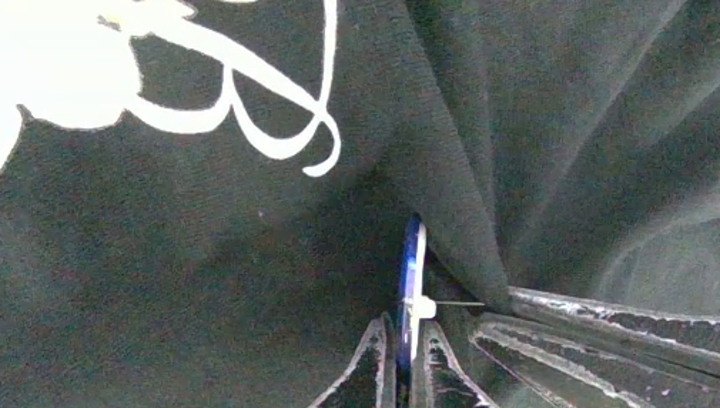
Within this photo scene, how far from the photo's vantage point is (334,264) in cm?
13.9

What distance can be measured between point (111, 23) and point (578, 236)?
124 millimetres

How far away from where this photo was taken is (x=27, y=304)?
0.113m

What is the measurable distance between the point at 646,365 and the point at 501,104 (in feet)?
0.234

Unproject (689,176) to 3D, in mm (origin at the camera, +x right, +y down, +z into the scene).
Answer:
(101, -9, 183)

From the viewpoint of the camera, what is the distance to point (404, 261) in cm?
13.4

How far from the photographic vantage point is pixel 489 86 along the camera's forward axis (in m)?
0.145

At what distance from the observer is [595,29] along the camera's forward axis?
0.509ft

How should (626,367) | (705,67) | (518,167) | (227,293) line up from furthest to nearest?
(705,67) > (518,167) > (227,293) > (626,367)

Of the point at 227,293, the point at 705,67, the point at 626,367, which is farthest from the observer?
the point at 705,67

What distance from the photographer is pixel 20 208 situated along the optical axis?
0.109 metres

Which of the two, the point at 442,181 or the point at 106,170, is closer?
the point at 106,170

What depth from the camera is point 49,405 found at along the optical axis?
0.389 ft

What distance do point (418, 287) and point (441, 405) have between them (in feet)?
0.143

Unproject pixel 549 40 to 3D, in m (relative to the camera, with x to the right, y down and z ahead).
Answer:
(0.046, -0.040, 0.151)

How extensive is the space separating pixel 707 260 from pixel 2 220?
0.209m

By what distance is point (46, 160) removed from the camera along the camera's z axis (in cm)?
11.0

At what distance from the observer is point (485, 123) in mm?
144

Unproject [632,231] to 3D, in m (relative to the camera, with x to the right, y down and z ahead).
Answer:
(0.079, 0.008, 0.173)

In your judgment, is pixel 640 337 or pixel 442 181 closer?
pixel 640 337

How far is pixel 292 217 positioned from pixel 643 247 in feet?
0.379

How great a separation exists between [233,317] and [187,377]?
16 mm

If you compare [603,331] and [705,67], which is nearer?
[603,331]
